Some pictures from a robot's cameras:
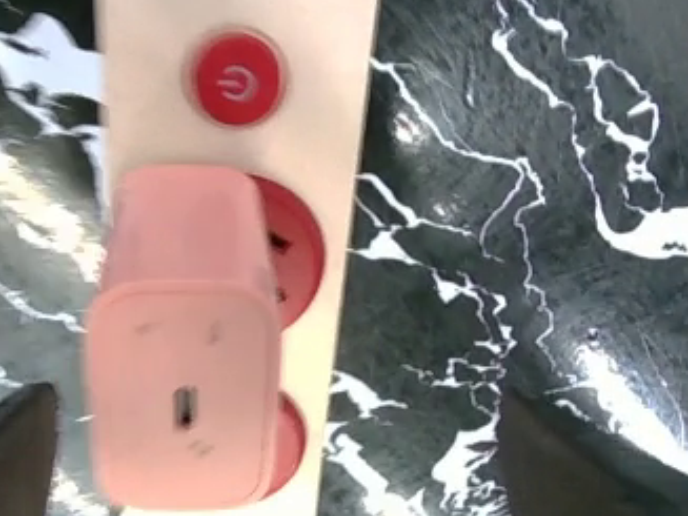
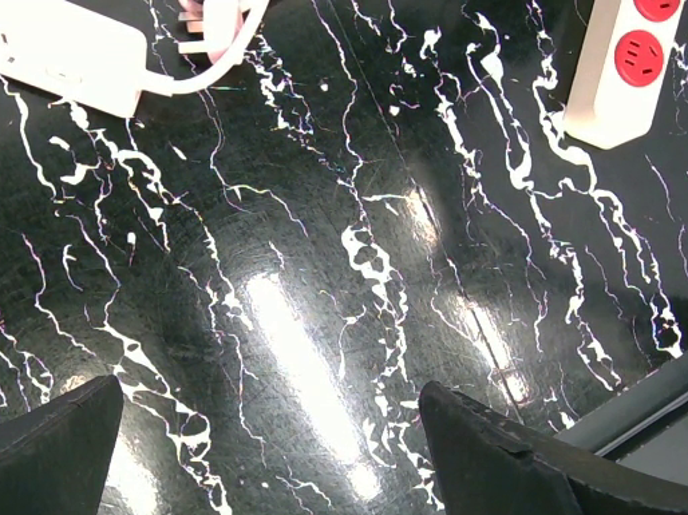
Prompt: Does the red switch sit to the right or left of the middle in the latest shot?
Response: right

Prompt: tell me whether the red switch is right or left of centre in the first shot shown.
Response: left

